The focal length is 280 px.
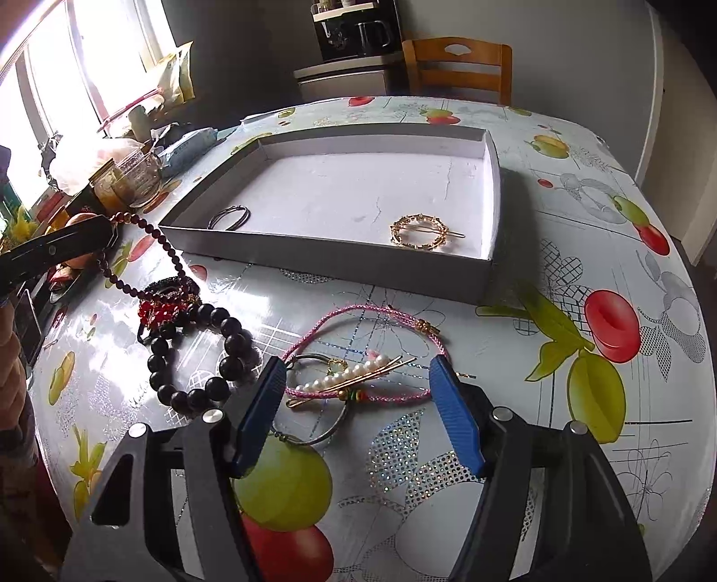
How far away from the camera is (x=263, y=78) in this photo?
1.067m

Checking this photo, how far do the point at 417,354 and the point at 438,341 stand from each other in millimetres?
13

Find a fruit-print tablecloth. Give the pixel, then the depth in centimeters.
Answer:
[583,358], 11.3 centimeters

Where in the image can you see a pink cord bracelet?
[359, 314]

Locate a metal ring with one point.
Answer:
(314, 430)

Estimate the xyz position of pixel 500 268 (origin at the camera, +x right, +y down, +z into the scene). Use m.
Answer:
(0.095, -0.017, 0.162)

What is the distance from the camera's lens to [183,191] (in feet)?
1.230

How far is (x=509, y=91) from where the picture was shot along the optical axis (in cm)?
70.5

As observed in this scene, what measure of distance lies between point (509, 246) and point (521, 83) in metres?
1.303

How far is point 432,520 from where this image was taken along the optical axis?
0.283 ft

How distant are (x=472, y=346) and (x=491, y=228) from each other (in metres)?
0.077

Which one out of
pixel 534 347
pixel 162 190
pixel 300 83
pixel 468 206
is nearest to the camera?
pixel 534 347

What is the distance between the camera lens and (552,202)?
0.194m

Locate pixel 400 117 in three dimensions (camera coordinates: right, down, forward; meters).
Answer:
(0.072, -0.281, 0.373)

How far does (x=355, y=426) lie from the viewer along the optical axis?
12.3 centimetres

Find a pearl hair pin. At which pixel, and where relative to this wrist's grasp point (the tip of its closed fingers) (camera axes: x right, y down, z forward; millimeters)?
(354,374), offset (-1, 2, -3)

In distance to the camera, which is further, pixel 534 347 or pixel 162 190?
pixel 162 190

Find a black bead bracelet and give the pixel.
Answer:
(197, 358)

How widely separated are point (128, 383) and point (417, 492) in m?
0.222

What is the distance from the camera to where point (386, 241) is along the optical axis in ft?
0.635

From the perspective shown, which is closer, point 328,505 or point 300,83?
point 328,505

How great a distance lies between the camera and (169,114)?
27.48 inches

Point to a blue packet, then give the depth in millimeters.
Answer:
[191,143], 466 millimeters
